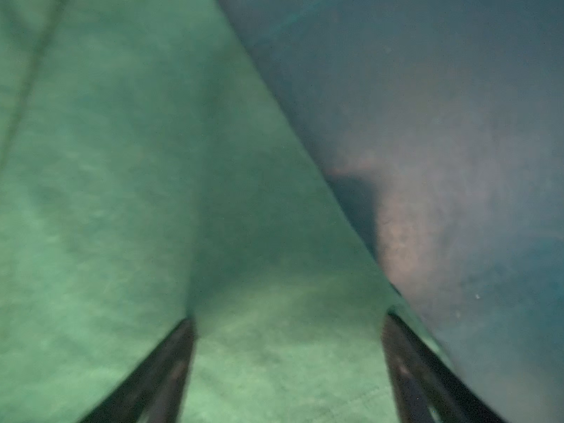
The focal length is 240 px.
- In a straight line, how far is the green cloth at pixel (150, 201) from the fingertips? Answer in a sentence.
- The green cloth at pixel (150, 201) lies roughly 2.7 in from the fingertips.
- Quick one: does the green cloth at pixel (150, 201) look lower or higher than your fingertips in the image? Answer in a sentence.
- In the image, the green cloth at pixel (150, 201) appears higher than the fingertips.
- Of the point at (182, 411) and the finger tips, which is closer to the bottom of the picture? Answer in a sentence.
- The point at (182, 411) is closer to the bottom edge than the finger tips.
